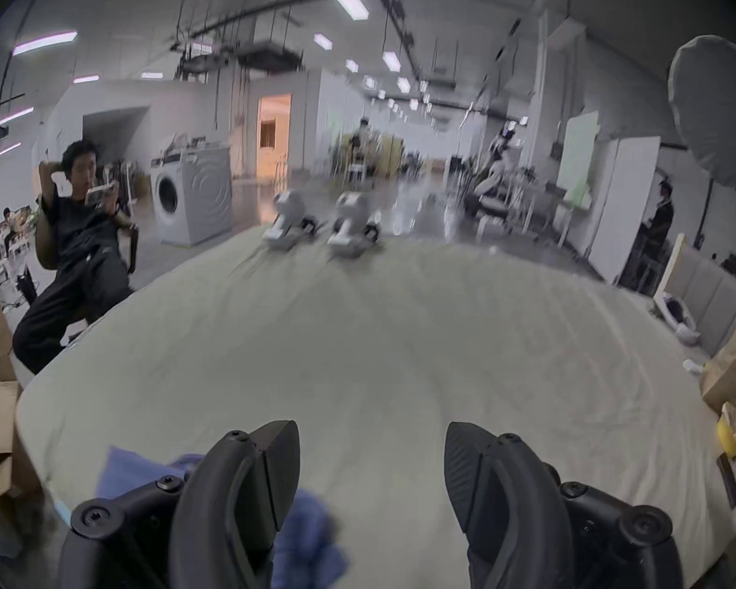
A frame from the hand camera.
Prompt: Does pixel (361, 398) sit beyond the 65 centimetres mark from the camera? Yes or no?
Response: no

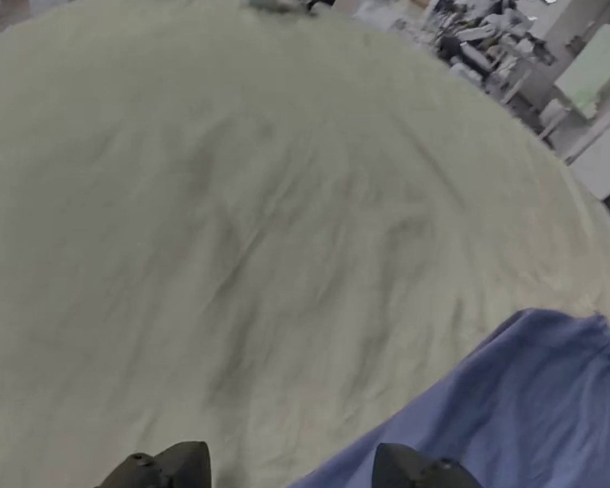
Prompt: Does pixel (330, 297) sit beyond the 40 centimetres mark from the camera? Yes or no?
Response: no

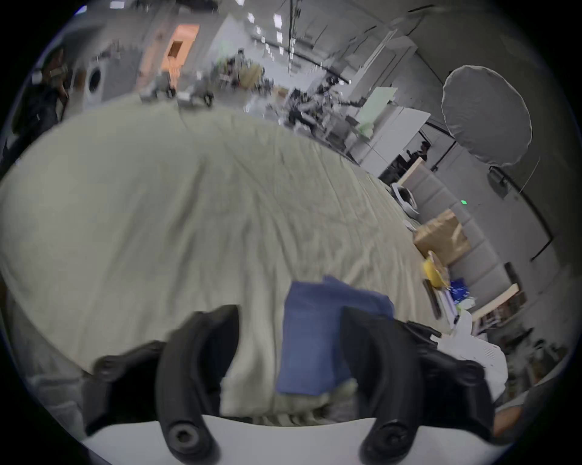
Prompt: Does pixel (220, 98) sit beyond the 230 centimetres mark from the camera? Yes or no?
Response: yes

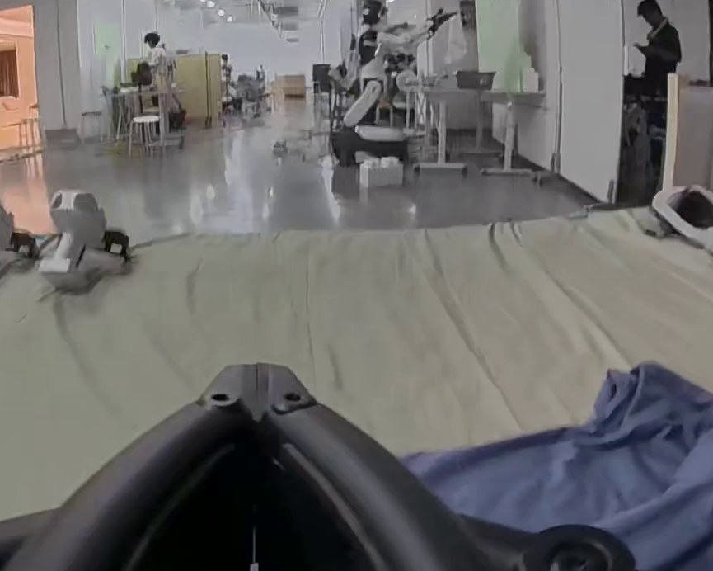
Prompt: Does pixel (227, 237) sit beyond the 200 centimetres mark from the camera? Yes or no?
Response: no

